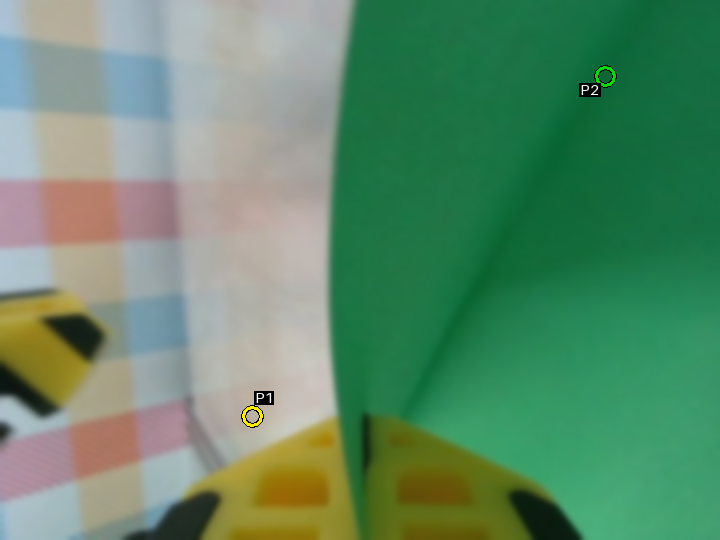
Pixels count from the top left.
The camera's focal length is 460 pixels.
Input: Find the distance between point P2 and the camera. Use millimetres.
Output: 137 mm.
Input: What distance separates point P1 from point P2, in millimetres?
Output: 416 mm.
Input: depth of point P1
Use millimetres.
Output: 452 mm.
